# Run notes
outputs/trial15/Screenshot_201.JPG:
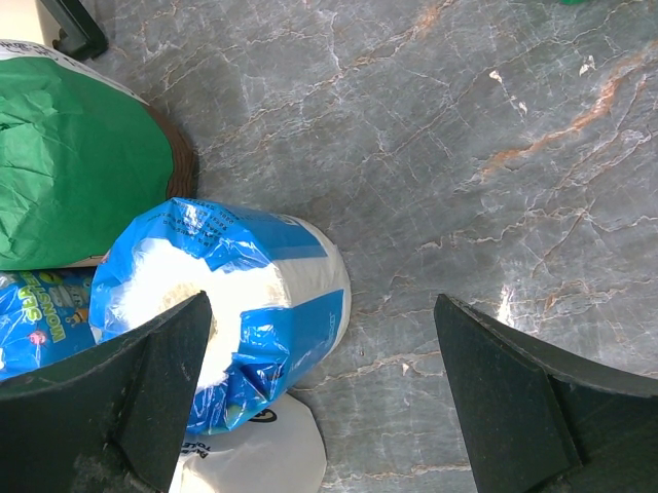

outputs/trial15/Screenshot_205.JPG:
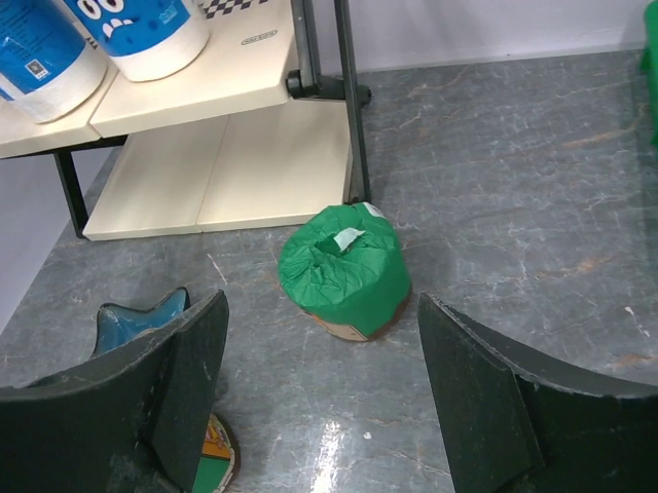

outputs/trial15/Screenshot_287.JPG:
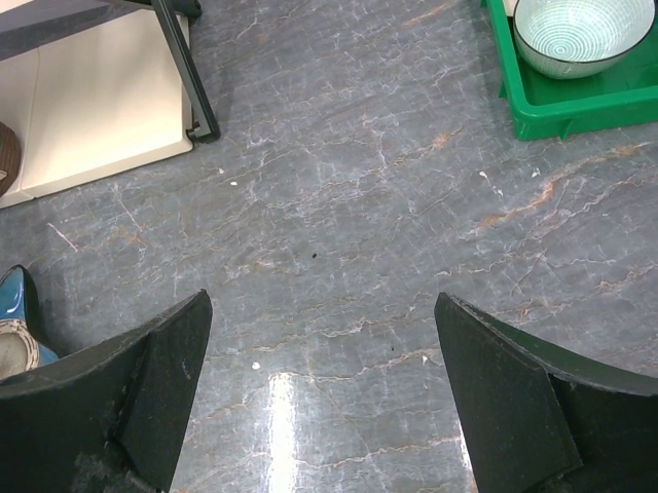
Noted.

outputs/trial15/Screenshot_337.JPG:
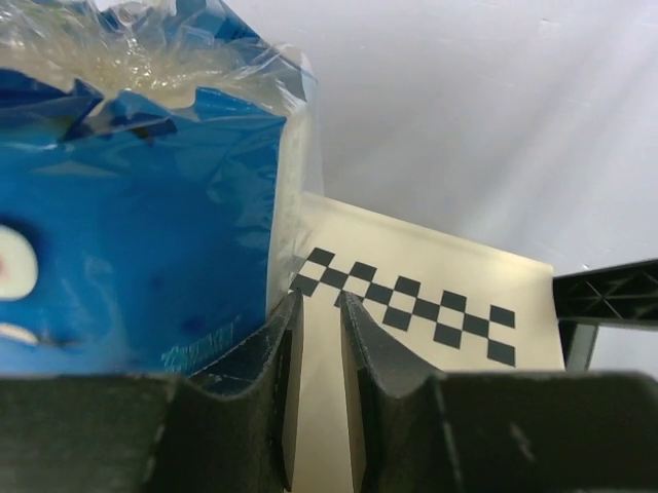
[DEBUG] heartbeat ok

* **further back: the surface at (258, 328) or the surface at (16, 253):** surface at (258, 328)
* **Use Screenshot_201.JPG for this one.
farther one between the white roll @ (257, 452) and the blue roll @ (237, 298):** white roll
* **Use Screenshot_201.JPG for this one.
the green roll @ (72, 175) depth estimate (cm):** 20.3
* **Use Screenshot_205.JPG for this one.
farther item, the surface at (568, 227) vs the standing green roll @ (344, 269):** surface at (568, 227)
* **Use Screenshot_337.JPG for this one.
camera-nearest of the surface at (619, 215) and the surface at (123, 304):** surface at (123, 304)
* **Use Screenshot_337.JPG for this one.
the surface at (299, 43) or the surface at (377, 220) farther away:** surface at (299, 43)
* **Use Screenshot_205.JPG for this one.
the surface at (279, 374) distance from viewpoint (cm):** 47.3
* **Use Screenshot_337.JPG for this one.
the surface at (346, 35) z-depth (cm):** 30.4
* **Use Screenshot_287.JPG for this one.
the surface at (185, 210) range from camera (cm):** 46.1
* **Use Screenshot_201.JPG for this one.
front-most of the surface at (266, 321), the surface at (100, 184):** surface at (266, 321)
